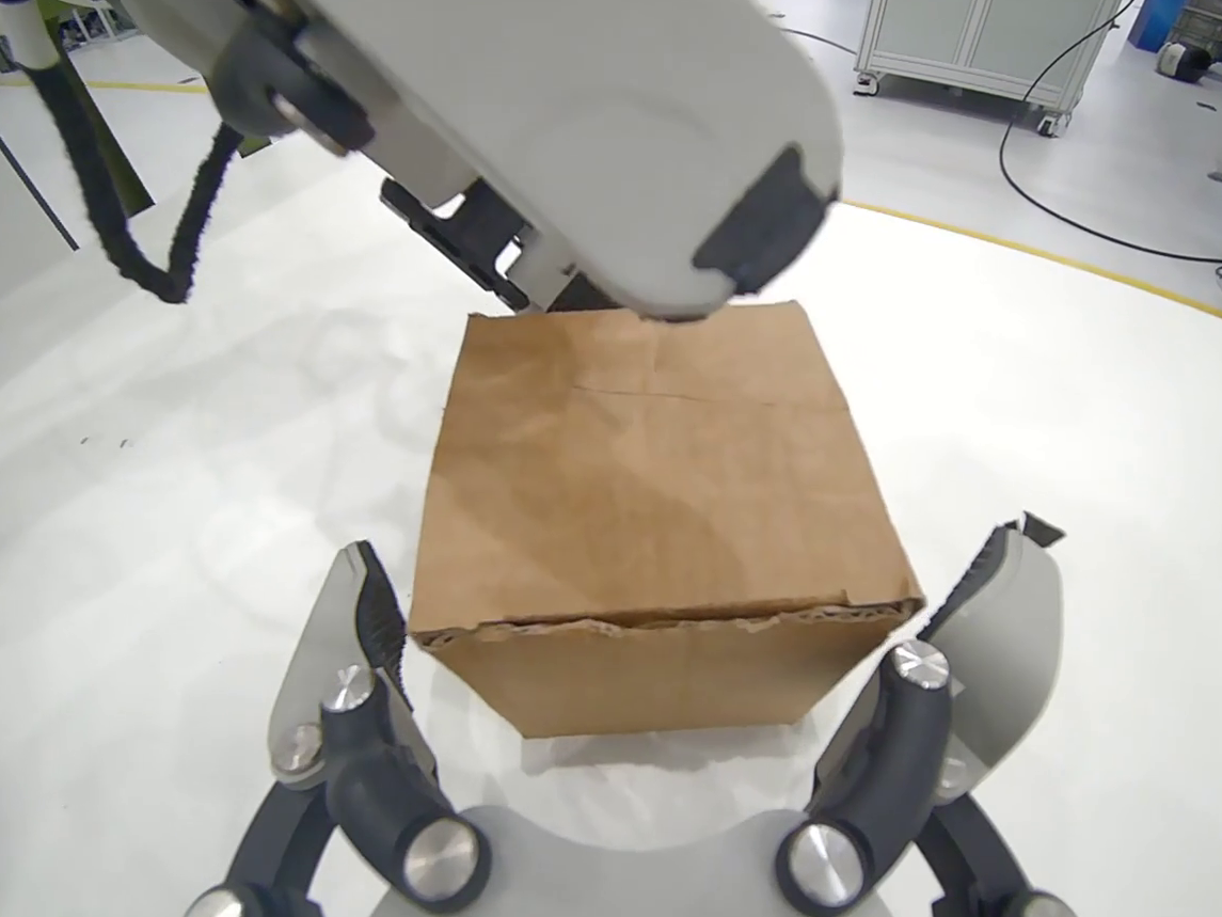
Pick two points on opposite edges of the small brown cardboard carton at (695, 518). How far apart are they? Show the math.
Physical span ≈ 7.8 cm
Edge pixels: (422, 529), (885, 511)
Span in the image = √((885 − 422)² + (529 − 511)²) = 463 px
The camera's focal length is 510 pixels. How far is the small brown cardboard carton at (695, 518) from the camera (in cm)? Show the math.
Distance from the camera = focal length × physical span / span in the image = 510 × 7.8 / 463 = 8.6 cm
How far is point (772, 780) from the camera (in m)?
0.139
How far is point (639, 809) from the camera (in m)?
0.136
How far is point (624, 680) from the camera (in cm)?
10.8
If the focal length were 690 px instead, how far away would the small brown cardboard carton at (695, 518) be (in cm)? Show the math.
Distance from the camera = focal length × physical span / span in the image = 690 × 7.8 / 463 = 11.6 cm
